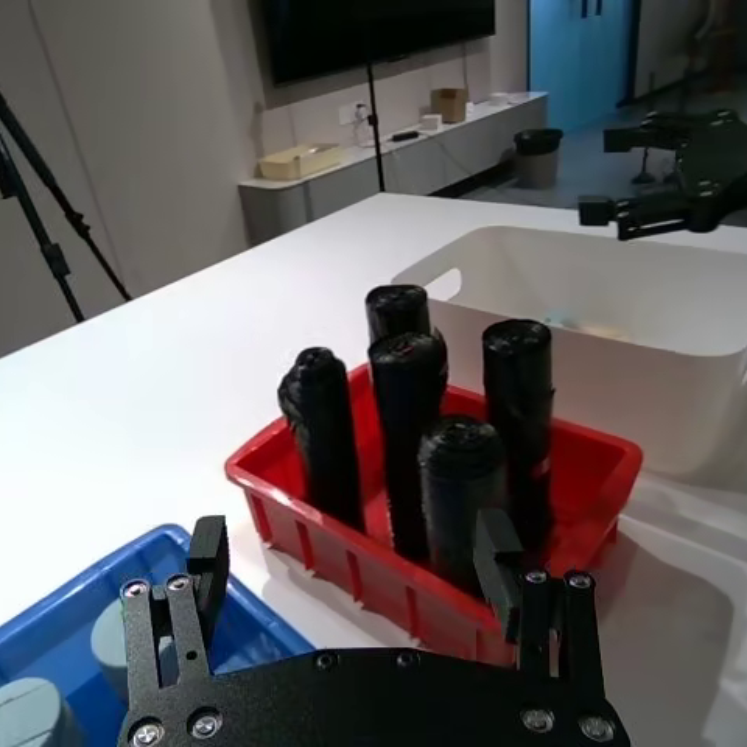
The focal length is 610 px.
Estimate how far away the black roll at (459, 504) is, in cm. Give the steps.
Actual span: about 4.4 cm
Edges: (424, 506), (508, 503)
Apparent span = sqrt((508 - 424)^2 + (506 - 503)^2) = 84 px
Distance = focal length * actual span / apparent span = 610 * 4.4 / 84 = 32.0 cm
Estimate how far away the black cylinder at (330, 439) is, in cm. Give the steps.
Actual span: about 3.8 cm
Edges: (296, 444), (354, 437)
Apparent span = sqrt((354 - 296)^2 + (444 - 437)^2) = 58 px
Distance = focal length * actual span / apparent span = 610 * 3.8 / 58 = 40.0 cm
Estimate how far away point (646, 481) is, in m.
0.470
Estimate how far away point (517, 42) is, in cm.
391.4
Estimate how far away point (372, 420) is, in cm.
52.1
